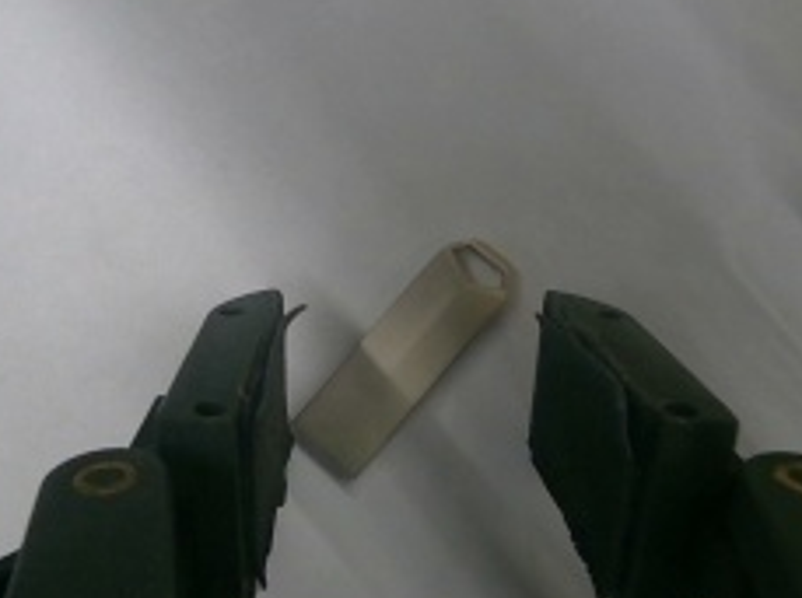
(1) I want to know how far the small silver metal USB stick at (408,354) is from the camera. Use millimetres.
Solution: That's 113 millimetres.
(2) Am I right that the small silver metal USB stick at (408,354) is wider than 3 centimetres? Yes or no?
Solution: No.
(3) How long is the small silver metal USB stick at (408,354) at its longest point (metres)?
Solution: About 0.041 metres.
